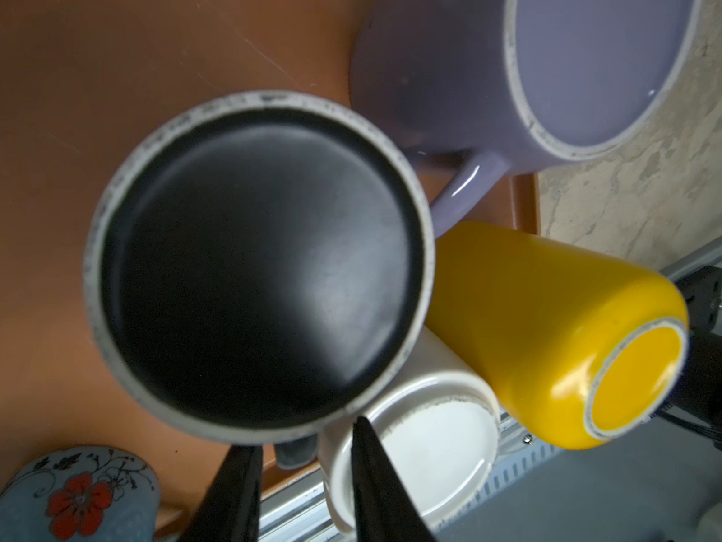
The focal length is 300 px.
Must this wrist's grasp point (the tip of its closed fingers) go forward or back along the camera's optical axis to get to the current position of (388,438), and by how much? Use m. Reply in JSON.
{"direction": "forward", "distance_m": 0.023}

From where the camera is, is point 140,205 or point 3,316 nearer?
point 140,205

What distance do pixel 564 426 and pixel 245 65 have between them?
195mm

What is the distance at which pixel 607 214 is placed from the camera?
0.263 meters

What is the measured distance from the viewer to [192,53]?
4.72 inches

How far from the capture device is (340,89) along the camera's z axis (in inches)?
5.91

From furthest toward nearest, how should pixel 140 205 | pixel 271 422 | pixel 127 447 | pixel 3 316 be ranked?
pixel 127 447 > pixel 3 316 > pixel 271 422 > pixel 140 205

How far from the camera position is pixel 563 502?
0.374 meters

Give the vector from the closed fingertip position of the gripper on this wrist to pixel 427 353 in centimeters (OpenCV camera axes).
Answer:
(4.2, -1.5, 4.2)

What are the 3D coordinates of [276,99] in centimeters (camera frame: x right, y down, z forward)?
(-1.7, -3.2, 5.8)

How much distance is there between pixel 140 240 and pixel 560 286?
5.71 inches

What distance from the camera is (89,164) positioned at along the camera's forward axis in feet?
0.380

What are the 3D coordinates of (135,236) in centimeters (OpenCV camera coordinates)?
(-4.6, -0.7, 5.5)

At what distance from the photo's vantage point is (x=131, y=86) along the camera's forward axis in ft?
0.375

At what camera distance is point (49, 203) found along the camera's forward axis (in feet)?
0.373

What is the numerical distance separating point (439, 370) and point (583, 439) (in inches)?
2.56

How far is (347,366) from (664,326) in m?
0.121

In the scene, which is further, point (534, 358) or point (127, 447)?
point (127, 447)

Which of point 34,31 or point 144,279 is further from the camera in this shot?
point 34,31

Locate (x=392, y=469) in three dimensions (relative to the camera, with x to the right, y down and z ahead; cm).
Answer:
(0.7, 4.5, 7.6)

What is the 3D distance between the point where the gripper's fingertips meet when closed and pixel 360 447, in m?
0.018

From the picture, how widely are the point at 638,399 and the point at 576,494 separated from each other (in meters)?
0.325

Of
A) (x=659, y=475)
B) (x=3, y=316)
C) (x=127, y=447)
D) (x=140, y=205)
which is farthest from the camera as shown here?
(x=659, y=475)

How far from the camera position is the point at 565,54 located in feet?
0.302

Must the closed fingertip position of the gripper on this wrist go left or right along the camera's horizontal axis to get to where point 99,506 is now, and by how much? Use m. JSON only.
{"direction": "left", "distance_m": 0.111}

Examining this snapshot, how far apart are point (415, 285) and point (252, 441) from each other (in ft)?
0.191

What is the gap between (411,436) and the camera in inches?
4.79
